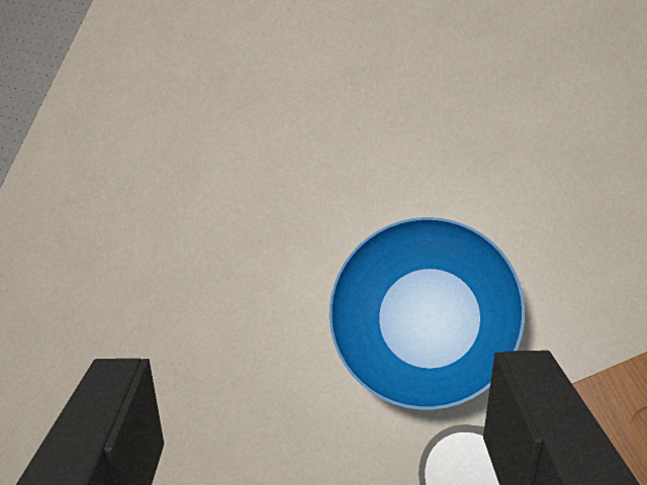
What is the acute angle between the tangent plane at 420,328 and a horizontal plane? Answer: approximately 0°
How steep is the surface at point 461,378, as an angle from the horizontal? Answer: approximately 39°
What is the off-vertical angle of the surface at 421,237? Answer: approximately 42°
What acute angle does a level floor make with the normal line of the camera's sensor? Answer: approximately 66°
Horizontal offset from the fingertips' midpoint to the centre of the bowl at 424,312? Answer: approximately 8cm
